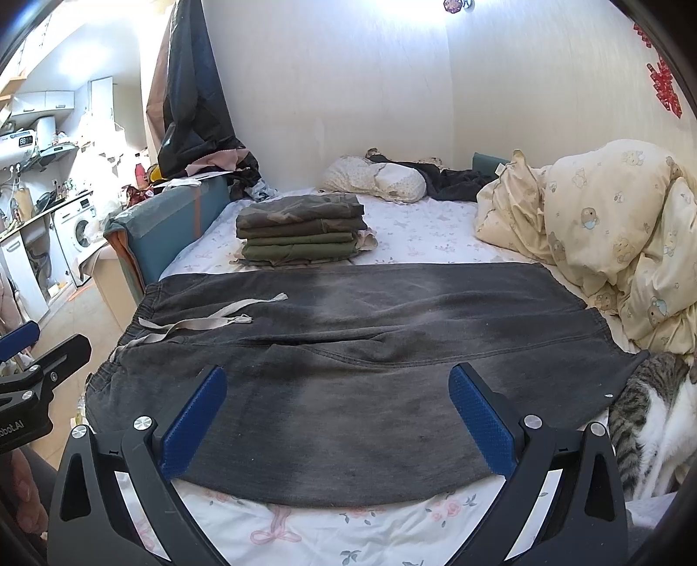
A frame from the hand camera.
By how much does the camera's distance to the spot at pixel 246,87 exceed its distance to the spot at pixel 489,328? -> approximately 32.7 inches
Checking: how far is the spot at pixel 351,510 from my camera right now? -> approximately 7.7 inches
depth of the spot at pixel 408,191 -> approximately 43.7 inches
